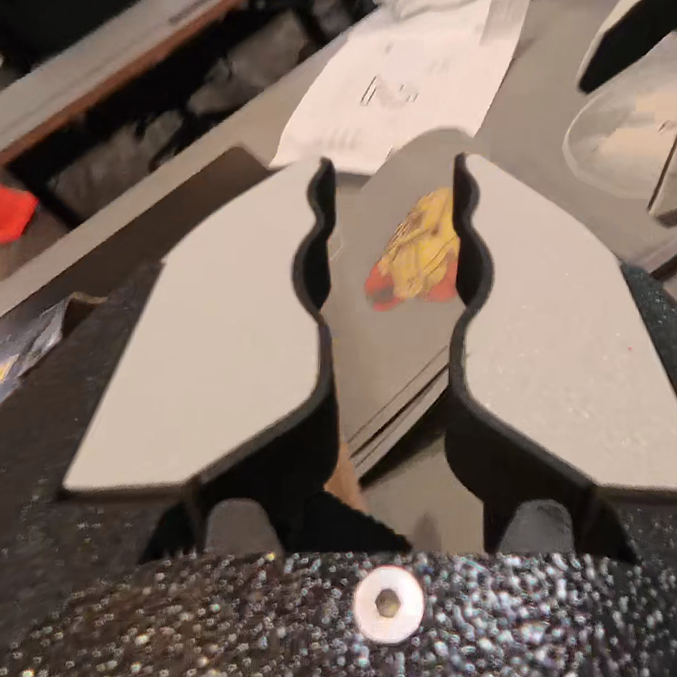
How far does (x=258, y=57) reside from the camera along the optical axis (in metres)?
3.160

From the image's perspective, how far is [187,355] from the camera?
3.22 inches

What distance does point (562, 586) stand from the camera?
54 millimetres

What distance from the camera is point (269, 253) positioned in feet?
0.314

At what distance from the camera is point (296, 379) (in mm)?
77

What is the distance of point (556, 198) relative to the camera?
0.897ft

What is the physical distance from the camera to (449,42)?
41.5cm

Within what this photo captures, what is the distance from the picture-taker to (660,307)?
0.082m

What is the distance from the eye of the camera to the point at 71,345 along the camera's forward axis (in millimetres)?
85
